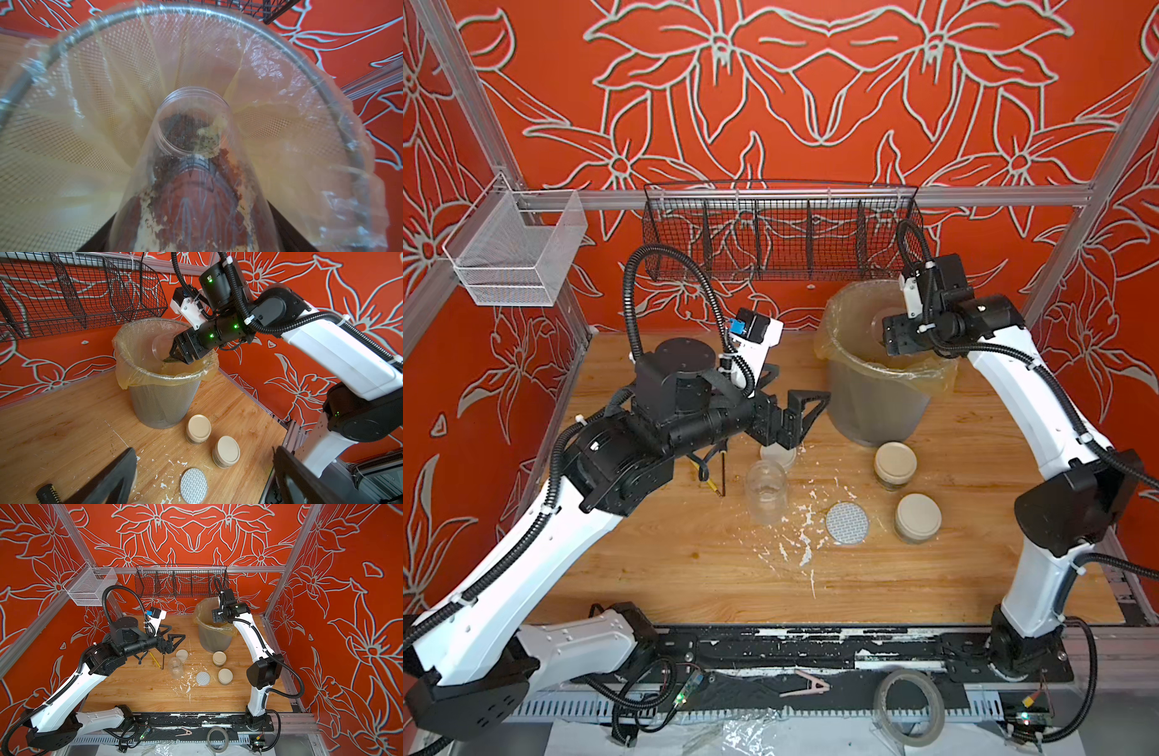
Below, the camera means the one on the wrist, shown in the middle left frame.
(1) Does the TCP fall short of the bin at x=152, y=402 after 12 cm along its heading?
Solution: Yep
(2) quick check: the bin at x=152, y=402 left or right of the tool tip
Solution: Left
